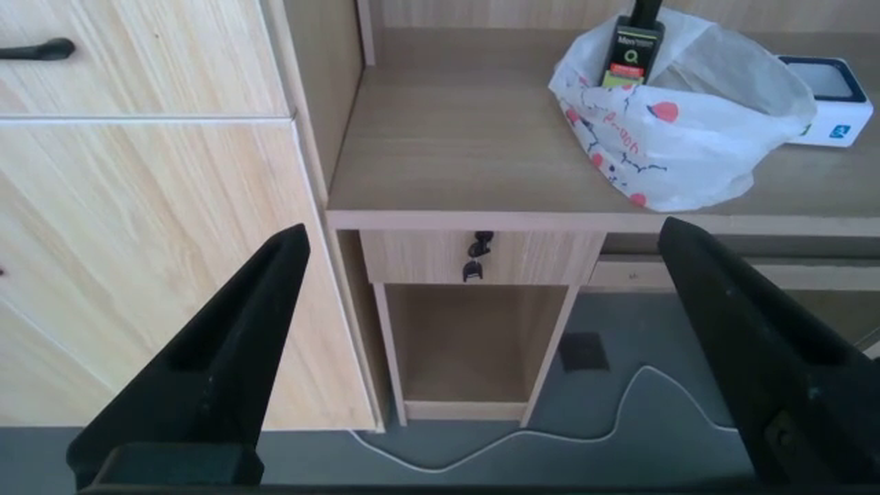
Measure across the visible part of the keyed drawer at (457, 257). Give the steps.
True size ~ 28.0 cm
Edges: (365, 257), (596, 257)
Size in the image = 596 - 365 = 231 px
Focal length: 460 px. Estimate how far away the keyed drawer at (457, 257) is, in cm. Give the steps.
Distance = focal length * true size / size in the image = 460 * 28.0 / 231 = 55.8 cm
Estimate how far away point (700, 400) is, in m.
1.062
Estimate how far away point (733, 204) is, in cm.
48.7
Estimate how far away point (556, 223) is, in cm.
48.5
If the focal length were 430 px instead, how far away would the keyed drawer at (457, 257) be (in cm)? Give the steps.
Distance = focal length * true size / size in the image = 430 * 28.0 / 231 = 52.1 cm
